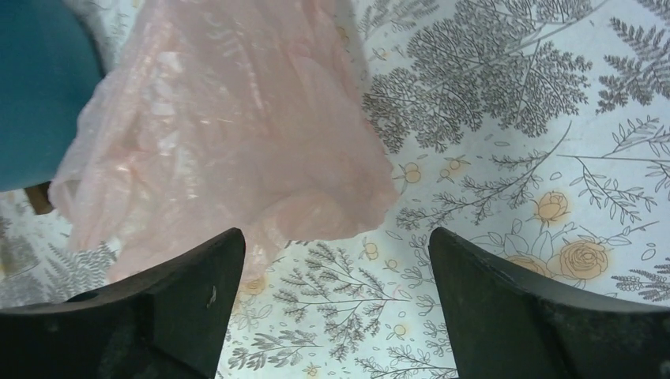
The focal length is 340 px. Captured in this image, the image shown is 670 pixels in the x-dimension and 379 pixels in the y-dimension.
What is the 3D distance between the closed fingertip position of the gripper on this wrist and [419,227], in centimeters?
12.3

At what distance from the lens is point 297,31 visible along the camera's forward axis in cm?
24.3

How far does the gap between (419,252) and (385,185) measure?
2.25 inches

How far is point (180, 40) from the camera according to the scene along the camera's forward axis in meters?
0.226

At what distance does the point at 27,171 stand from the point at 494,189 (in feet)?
1.306

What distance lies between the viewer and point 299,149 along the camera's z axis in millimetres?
245

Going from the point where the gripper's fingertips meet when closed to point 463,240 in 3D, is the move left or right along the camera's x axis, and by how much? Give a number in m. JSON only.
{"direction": "right", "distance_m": 0.046}

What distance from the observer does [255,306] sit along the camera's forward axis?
31.9 cm

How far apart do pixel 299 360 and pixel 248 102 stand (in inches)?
9.03

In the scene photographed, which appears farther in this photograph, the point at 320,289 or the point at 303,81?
the point at 320,289

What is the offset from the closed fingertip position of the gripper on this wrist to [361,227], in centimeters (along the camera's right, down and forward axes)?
(1.8, 0.7, 10.9)

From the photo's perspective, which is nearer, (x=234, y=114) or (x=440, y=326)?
(x=234, y=114)

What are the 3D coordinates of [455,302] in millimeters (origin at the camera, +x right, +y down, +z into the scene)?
(41, 38, 118)

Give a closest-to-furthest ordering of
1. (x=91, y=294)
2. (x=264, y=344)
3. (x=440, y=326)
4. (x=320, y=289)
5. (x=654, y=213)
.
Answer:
1. (x=91, y=294)
2. (x=654, y=213)
3. (x=440, y=326)
4. (x=320, y=289)
5. (x=264, y=344)

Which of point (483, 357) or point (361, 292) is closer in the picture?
point (483, 357)

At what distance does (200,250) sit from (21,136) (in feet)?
0.905

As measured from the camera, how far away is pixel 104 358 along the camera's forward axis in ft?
0.204

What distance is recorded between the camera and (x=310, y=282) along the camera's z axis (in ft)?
0.968

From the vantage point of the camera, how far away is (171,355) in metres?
0.086

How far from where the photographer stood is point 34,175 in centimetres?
31.8

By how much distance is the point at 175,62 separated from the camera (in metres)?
0.230

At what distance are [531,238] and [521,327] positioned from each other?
17.9cm

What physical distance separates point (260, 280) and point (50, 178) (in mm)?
239

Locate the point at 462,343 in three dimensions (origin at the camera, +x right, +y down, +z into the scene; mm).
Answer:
(41, 50, 113)

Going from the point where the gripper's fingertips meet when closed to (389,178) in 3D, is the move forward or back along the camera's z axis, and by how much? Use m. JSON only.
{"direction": "forward", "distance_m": 0.108}

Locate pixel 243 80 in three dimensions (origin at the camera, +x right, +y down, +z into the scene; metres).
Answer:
(-0.065, -0.078, 0.235)

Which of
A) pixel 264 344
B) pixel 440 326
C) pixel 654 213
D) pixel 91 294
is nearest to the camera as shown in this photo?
pixel 91 294
